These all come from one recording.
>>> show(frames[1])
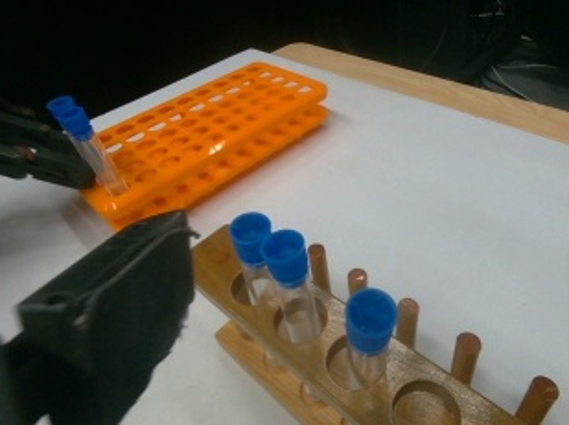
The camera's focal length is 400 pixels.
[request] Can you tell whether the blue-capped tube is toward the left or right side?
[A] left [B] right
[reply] [B] right
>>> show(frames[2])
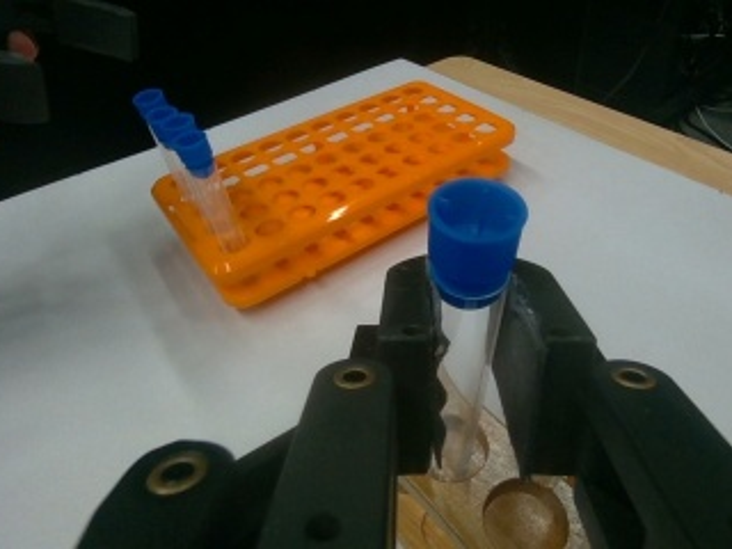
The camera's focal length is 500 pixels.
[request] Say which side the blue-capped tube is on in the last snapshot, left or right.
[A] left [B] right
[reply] [A] left
